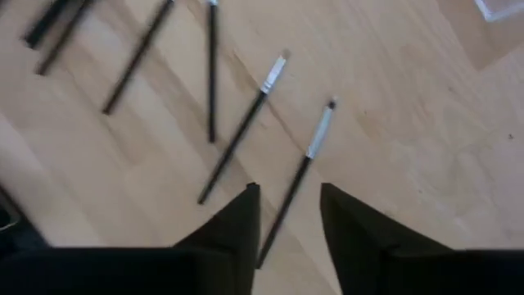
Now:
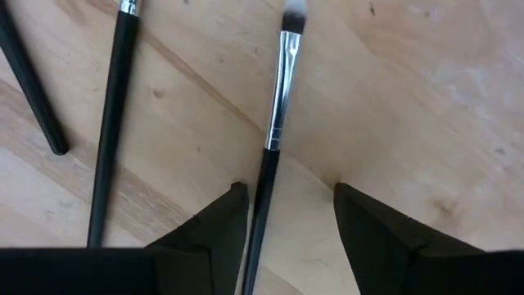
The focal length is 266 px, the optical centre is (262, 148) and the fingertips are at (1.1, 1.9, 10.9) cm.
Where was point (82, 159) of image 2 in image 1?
[218, 148]
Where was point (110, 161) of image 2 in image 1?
[230, 151]
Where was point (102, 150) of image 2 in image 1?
[229, 145]
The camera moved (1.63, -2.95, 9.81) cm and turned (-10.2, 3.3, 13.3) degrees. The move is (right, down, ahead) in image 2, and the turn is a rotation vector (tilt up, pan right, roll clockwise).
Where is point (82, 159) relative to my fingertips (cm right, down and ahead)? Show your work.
In image 1: (218, 148)
Lens distortion: small
Corrected for the turn = (218, 148) rotated by (10.2, -3.3, -13.3) degrees = (197, 113)
Shift in x = 197 - 82 = 115 px
Pixels from centre = 197 - 262 = -65 px
Depth = (focal length × move right - pixels from centre × move ahead) / shift = (266 × 1.63 - (-65) × 9.81) / 115 = (433.58 - (-637.65)) / 115 = 1071.23 / 115 = 9.3 cm
Right of the camera = (x - centre x) × depth / focal length = (82 - 262) × 9.3 / 266 = -6.3 cm
Down from the camera = (y - centre y) × depth / focal length = (159 - 148) × 9.3 / 266 = 0.4 cm
Offset = (right, down, depth) - fingertips = (-6.3, 0.4, 9.3) - (1.1, 1.9, 10.9) = (-7.4, -1.5, -1.6) cm
Is that point where the fingertips would close? no
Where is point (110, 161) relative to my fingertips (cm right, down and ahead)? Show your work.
In image 1: (230, 151)
Lens distortion: small
Corrected for the turn = (230, 151) rotated by (10.2, -3.3, -13.3) degrees = (210, 113)
Shift in x = 210 - 110 = 100 px
Pixels from centre = 210 - 262 = -52 px
Depth = (focal length × move right - pixels from centre × move ahead) / shift = (266 × 1.63 - (-52) × 9.81) / 100 = (433.58 - (-510.12)) / 100 = 943.7 / 100 = 9.4 cm
Right of the camera = (x - centre x) × depth / focal length = (110 - 262) × 9.4 / 266 = -5.4 cm
Down from the camera = (y - centre y) × depth / focal length = (161 - 148) × 9.4 / 266 = 0.5 cm
Offset = (right, down, depth) - fingertips = (-5.4, 0.5, 9.4) - (1.1, 1.9, 10.9) = (-6.5, -1.4, -1.5) cm
Is that point where the fingertips would close? no
